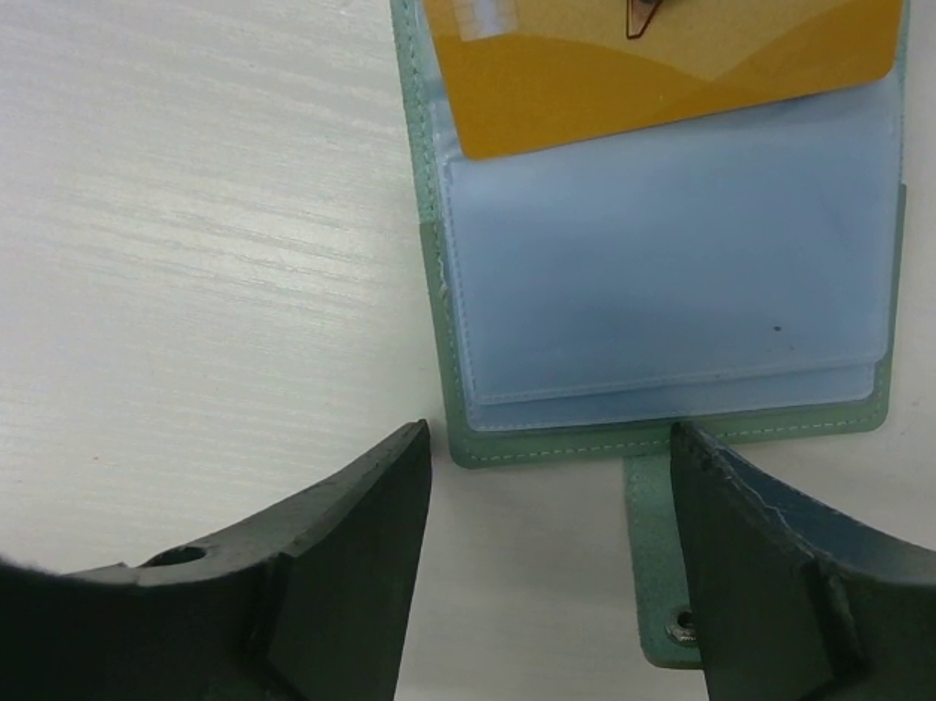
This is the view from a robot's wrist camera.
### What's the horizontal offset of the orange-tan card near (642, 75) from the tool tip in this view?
It comes to 1.8 cm right.

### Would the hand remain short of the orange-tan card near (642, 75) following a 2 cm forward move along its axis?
yes

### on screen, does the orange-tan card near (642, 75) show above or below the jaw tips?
The orange-tan card near (642, 75) appears above the jaw tips in the photo.

